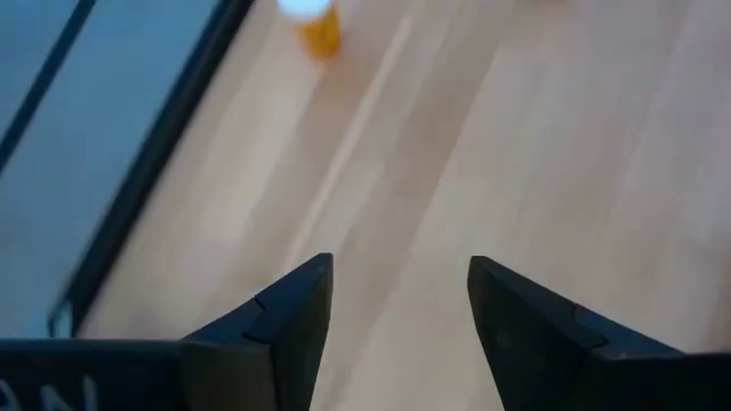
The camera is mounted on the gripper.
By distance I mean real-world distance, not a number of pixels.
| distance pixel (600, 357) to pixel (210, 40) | 0.40 metres |
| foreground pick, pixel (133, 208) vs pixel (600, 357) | pixel (600, 357) |
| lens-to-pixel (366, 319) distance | 0.31 metres |
